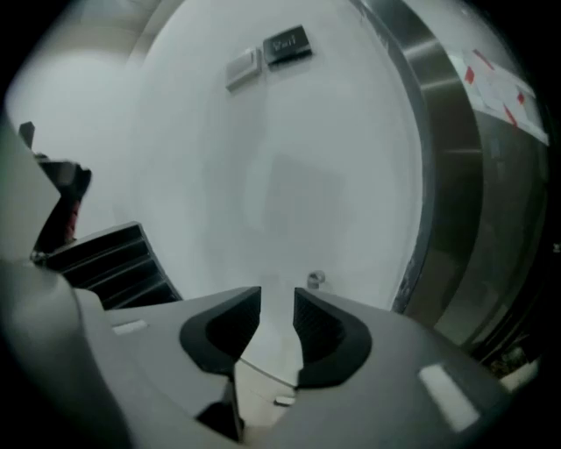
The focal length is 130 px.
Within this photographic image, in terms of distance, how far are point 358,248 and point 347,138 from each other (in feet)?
0.497

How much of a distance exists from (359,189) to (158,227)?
0.870 meters

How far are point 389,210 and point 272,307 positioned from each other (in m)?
0.319

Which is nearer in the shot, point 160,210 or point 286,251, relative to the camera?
point 286,251

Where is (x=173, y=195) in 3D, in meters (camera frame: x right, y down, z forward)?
(-0.384, -0.096, 0.394)

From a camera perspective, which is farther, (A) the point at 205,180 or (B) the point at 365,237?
(A) the point at 205,180

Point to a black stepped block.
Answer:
(115,259)

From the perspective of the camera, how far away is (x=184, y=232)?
1.347ft

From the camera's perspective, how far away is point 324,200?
0.181 metres

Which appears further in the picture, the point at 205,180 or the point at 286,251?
the point at 205,180

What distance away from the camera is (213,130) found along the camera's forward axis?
0.245m

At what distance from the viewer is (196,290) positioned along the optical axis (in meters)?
0.494

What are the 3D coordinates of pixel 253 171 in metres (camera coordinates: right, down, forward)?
(-0.048, -0.091, 0.223)

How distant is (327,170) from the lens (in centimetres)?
16.8

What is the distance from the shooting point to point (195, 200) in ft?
1.082

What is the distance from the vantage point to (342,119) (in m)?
0.140

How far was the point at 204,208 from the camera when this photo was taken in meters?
0.316

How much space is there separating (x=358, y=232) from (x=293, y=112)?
20.2 centimetres
